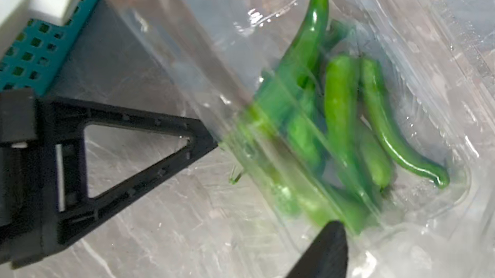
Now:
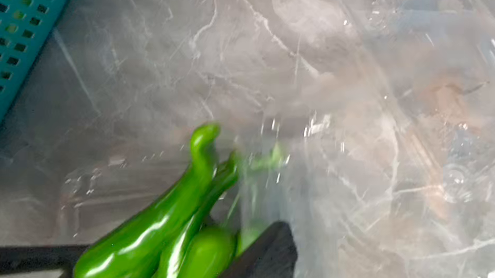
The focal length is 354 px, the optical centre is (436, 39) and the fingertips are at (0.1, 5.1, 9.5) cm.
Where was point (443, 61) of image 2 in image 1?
[493, 27]
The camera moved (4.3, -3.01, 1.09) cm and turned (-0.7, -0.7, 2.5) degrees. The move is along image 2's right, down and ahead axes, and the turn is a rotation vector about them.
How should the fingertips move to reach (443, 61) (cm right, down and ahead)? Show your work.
In image 1: (493, 27)
Lens distortion: small
Corrected for the turn = (493, 27) rotated by (0.7, 0.7, -2.5) degrees = (497, 20)
Disparity in x = 497 − 443 = 54 px
Pixels from centre = 497 − 436 = 61 px
Depth = (focal length × move right − pixels from centre × move ahead) ÷ disparity = (354 × 4.3 − 61 × 1.09) ÷ 54 = (1522.2 − 66.49) ÷ 54 = 1455.71 ÷ 54 = 27.0 cm
Right of the camera = (x − centre x) × depth ÷ focal length = (443 − 436) × 27.0 ÷ 354 = 0.5 cm
Down from the camera = (y − centre y) × depth ÷ focal length = (61 − 39) × 27.0 ÷ 354 = 1.7 cm
From the fingertips = (right, down, depth) − fingertips = (0.5, 1.7, 27.0) − (0.1, 5.1, 9.5) = (0.4, -3.4, 17.5) cm
Would closing now pinch that exact spot? no
